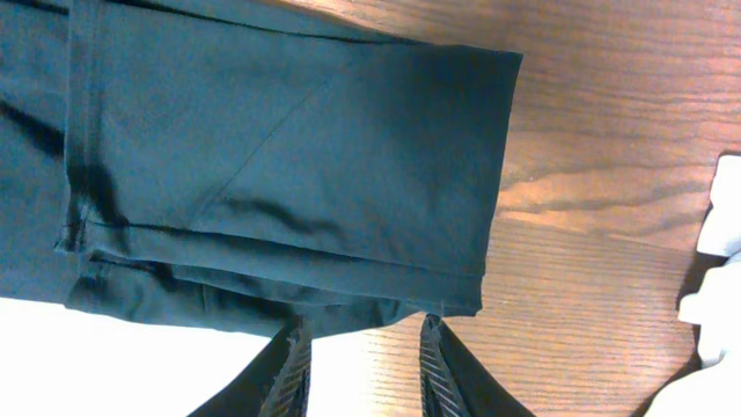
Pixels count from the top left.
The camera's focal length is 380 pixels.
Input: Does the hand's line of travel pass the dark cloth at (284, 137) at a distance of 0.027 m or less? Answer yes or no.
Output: no
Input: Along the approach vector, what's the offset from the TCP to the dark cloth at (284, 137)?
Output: 13.6 cm
